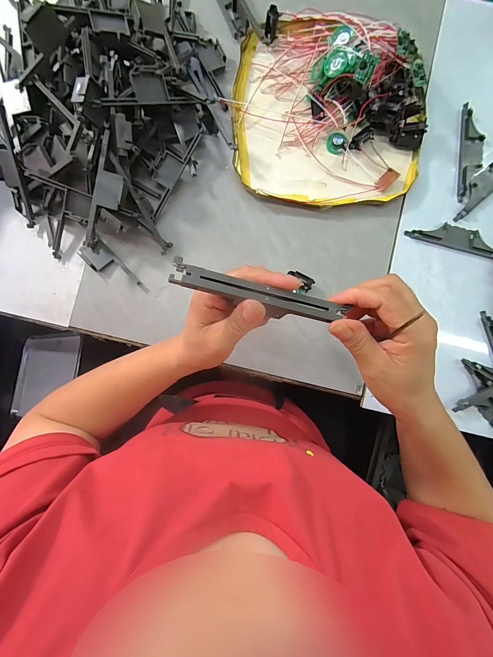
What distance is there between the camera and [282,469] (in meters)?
0.227

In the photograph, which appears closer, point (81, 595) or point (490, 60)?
point (81, 595)

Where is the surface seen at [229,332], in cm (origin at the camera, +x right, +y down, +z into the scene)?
(-1.3, 0.3, 22.1)

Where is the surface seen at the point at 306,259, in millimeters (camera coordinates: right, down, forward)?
(81, -94, 384)

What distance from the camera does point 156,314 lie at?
38.2 centimetres

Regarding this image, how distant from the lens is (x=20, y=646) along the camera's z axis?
0.139 metres

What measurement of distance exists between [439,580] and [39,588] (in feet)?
0.803

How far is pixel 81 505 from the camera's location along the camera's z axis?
0.663 ft

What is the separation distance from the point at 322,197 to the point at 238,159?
0.412ft

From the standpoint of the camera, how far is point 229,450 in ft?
0.847

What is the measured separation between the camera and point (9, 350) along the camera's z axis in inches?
34.16

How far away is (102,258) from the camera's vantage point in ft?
1.239

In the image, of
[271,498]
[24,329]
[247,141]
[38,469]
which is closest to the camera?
[271,498]

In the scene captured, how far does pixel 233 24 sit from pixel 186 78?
4.82 inches

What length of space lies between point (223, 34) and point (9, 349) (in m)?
0.963

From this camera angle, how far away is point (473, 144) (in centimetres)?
39.1

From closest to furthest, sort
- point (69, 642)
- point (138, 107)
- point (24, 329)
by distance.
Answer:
point (69, 642), point (138, 107), point (24, 329)

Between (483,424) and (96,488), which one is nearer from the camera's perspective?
(96,488)

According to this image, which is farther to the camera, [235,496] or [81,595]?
[235,496]

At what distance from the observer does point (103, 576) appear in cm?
16.6

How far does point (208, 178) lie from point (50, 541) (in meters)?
0.411

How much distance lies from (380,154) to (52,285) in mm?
478

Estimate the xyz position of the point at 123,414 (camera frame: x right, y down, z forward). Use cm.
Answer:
(-13.5, 9.5, 31.3)
